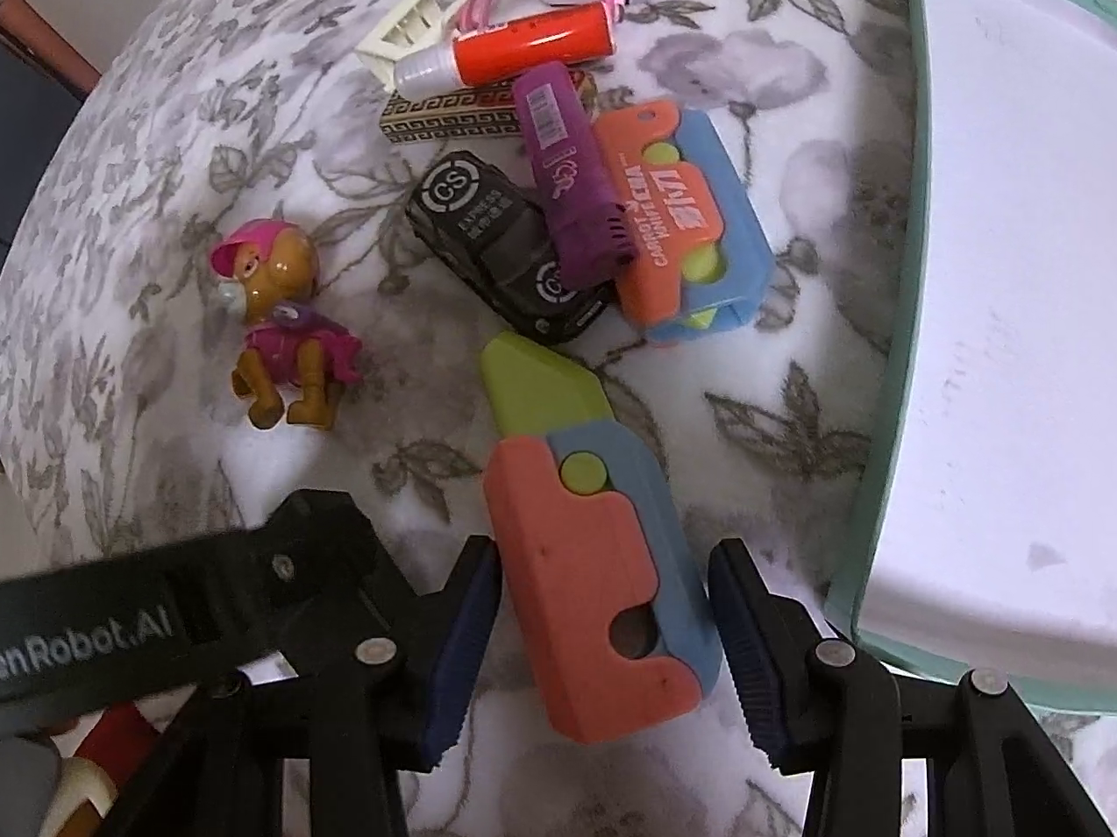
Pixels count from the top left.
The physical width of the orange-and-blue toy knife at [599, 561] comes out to 3.9 cm.
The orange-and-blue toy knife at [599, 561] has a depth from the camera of 10.8 cm.
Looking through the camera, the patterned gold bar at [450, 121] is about 16.7 cm away.
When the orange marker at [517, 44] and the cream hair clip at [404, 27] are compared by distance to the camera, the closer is the orange marker.
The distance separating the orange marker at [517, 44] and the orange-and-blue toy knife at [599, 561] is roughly 15.3 cm.
